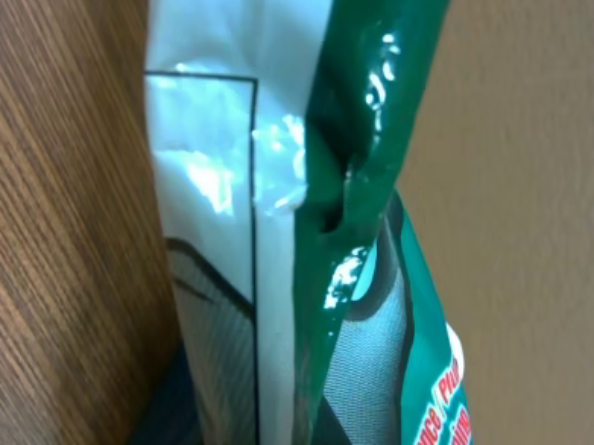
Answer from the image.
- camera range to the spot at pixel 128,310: 0.194 meters
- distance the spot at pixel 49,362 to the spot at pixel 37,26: 0.118 meters
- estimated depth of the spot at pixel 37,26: 0.164 meters
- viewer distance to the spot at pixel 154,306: 0.203 meters
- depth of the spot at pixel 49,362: 0.171 meters
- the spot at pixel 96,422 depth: 0.185 meters
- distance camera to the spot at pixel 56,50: 0.169 meters
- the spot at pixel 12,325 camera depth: 0.162 meters
